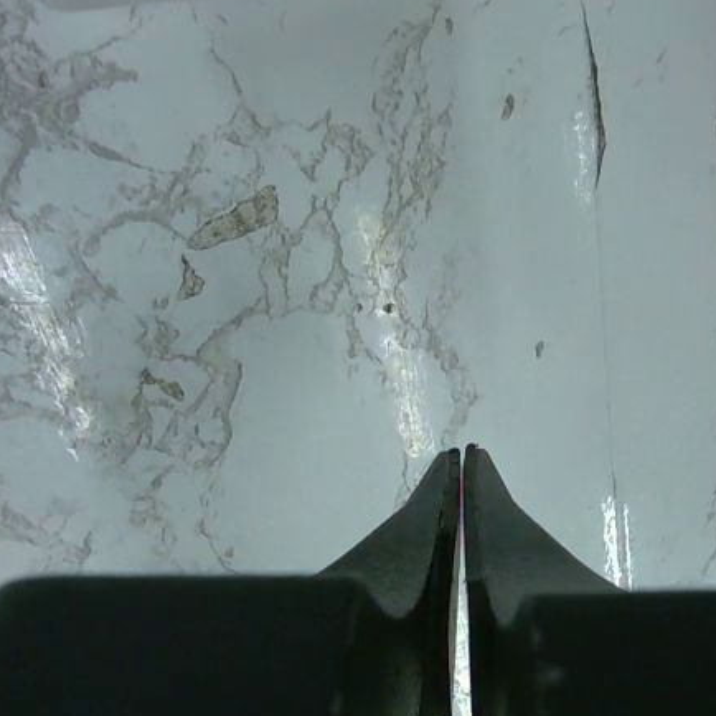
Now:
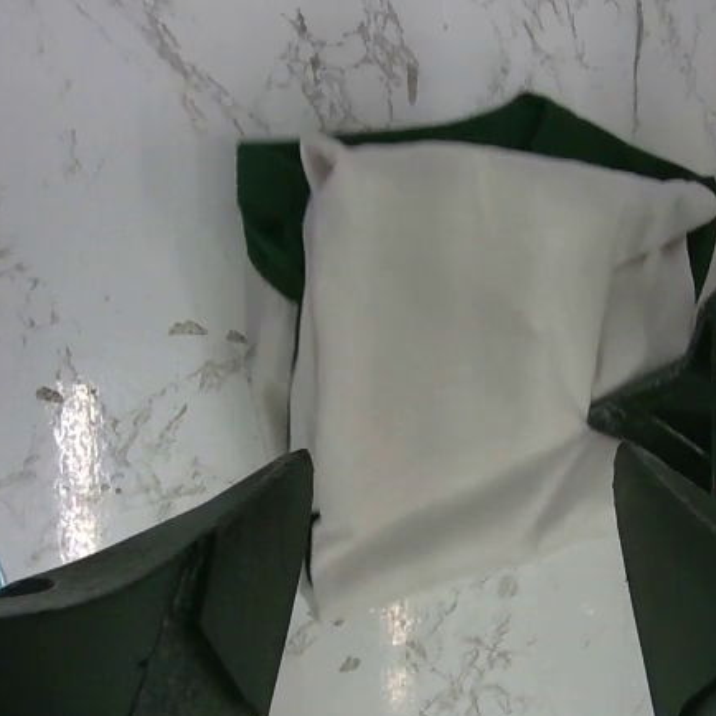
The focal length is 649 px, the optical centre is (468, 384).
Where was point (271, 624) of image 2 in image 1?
on the gripper
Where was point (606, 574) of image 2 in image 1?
[585, 504]
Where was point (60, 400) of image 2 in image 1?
out of view
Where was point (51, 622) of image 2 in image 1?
on the gripper
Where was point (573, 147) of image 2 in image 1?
out of view
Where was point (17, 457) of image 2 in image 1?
out of view
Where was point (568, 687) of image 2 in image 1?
hidden
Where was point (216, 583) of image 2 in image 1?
on the gripper
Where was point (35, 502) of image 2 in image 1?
out of view
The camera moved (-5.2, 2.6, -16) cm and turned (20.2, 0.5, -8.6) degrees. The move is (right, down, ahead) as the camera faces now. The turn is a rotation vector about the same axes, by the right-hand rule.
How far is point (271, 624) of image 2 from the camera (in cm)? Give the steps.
Match in image 1: it moves with the camera, so can't triangulate
Depth by eye ~ 11.7 cm
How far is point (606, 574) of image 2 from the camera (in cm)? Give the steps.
Match in image 1: (585, 504)
Lens distortion: small
With the camera's turn undone = (585, 504) rotated by (-20.2, -0.5, 8.6) degrees = (555, 787)
Parallax in y = 787 - 574 = 213 px
Pixels from centre = 787 - 384 = 403 px
Depth = (focal length * move down - pixels from centre * move ahead) / parallax = (649 * 2.6 - 403 * (-16)) / 213 = (1687.4 - (-6448)) / 213 = 8135.4 / 213 = 38.2 cm
